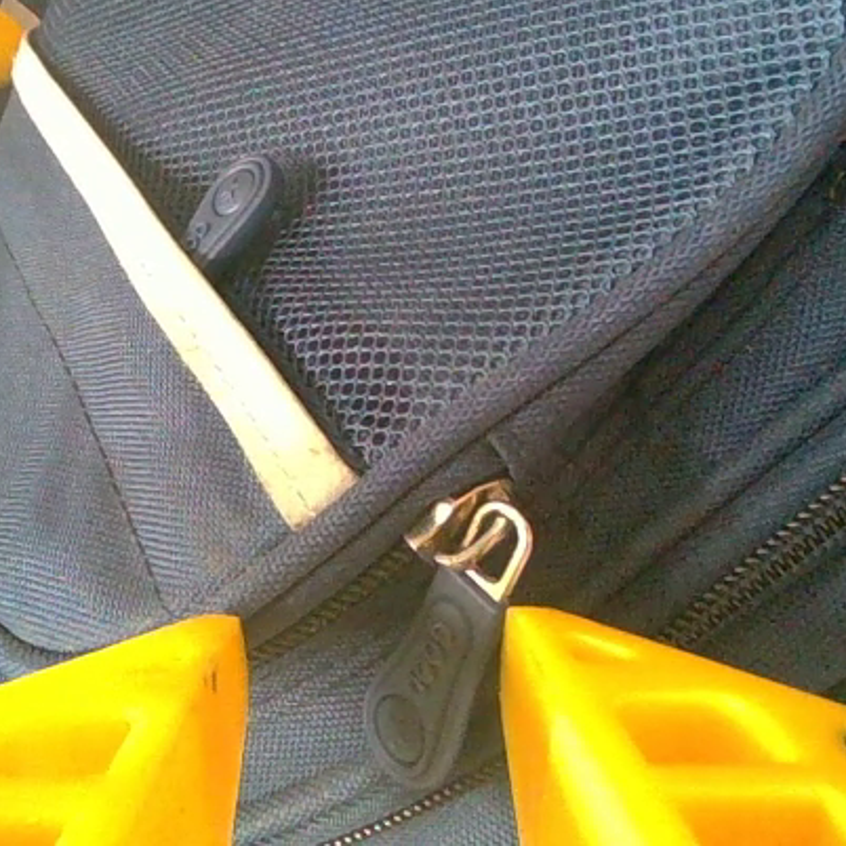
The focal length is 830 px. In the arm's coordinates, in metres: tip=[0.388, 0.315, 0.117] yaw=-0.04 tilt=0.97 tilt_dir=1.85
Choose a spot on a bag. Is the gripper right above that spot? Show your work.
Bag: pixel (541, 76)
Spot straight below the gripper: (379, 657)
Offset right in the image ~ 0.027 m
Offset up in the image ~ 0.068 m
Image right, in the arm's axes = (cos(yaw), sin(yaw)) = (cos(-0.04), sin(-0.04)) = (0.999, -0.040)
Image up, in the arm's axes = (-sin(yaw), cos(yaw)) = (0.040, 0.999)
Move = offset right * image right + offset up * image up = 0.027 * (0.999, -0.040) + 0.068 * (0.040, 0.999) = (0.030, 0.067) m
Goal = tip + move = (0.388, 0.315) + (0.030, 0.067) = (0.418, 0.382) m
Length of the move = sqrt(0.030**2 + 0.067**2) = 0.073 m
Lined up (within 0.02 m)? 0.073 >= 0.02, so no
